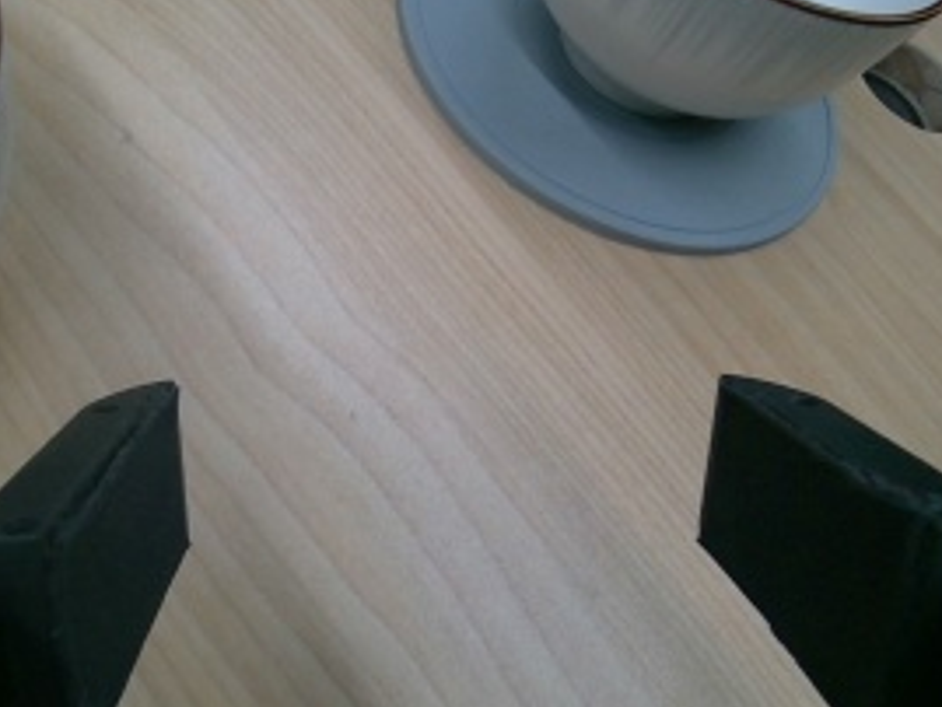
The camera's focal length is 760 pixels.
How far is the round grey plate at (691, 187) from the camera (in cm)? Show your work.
Physical span: about 14.0 cm
Opposite edges: (401, 13), (806, 213)
Span in the image = sqrt((806 - 401)^2 + (213 - 13)^2) = 452 px
Distance from the camera = focal length * physical span / span in the image = 760 * 14.0 / 452 = 23.5 cm
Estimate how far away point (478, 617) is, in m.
0.164
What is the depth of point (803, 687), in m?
0.175
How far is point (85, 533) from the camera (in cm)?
6.8
